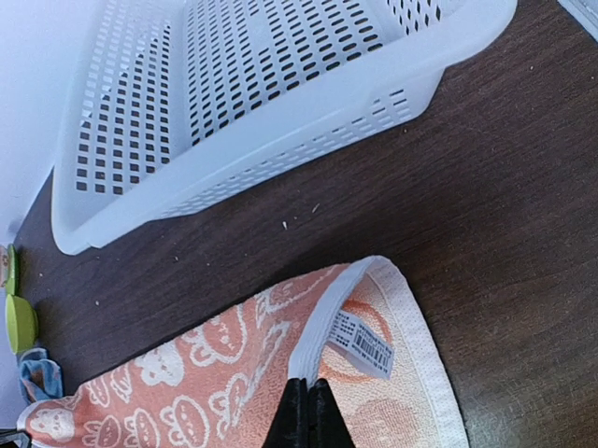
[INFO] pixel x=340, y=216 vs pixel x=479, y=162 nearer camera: Pixel x=479, y=162.
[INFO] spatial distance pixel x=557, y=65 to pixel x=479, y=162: 8.9 centimeters.
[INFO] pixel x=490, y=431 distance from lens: 12.8 centimeters.
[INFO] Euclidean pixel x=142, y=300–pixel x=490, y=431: 29.2 centimeters.
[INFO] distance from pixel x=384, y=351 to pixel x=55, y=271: 48.6 centimeters.
